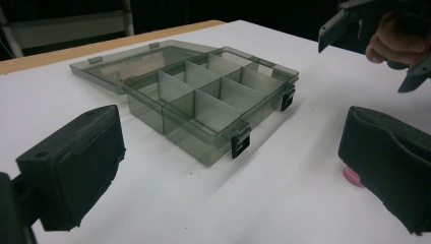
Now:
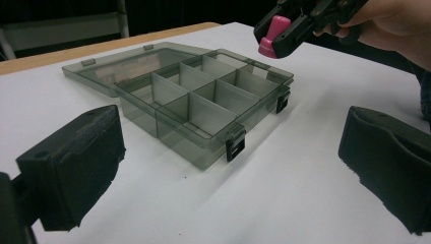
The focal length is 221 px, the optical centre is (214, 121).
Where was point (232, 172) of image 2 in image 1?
[237, 168]
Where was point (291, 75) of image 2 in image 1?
[296, 73]
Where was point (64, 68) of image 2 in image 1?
[72, 66]
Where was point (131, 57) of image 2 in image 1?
[137, 55]
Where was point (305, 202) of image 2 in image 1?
[309, 199]
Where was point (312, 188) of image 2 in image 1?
[317, 185]
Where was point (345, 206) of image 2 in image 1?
[349, 204]
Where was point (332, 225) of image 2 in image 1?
[337, 221]
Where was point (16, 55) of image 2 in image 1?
[24, 53]
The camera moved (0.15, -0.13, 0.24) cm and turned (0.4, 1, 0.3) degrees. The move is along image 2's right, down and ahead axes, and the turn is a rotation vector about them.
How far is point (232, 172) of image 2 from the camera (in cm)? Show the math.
Match in image 1: (237, 168)
Lens distortion: small
Corrected for the turn = (237, 168) rotated by (-0.4, -1, -0.3) degrees = (233, 169)
Disparity in y = 169 − 172 = -3 px, too small to triangulate
Estimated depth ≈ 20.8 cm
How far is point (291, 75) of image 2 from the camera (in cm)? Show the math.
Match in image 1: (296, 73)
Lens distortion: small
Corrected for the turn = (296, 73) rotated by (-0.4, -1, -0.3) degrees = (291, 74)
Disparity in y = 74 − 75 = -1 px, too small to triangulate
Estimated depth ≈ 30.0 cm
